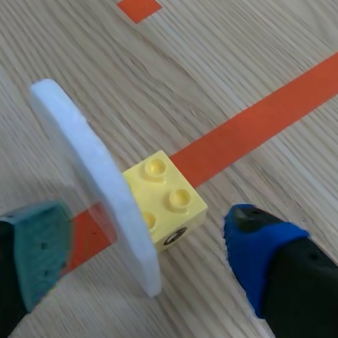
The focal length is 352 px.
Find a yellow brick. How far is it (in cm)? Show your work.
Pixel: (166, 203)
Endpoints: (138, 162), (186, 233)
Span in the image = √((186 − 138)² + (233 − 162)²) = 86 px
True span ≈ 3.4 cm
Depth = focal length × true span / span in the image = 352 × 3.4 / 86 = 13.9 cm
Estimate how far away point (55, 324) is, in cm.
13.8
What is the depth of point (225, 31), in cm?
19.3
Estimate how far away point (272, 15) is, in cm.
19.7
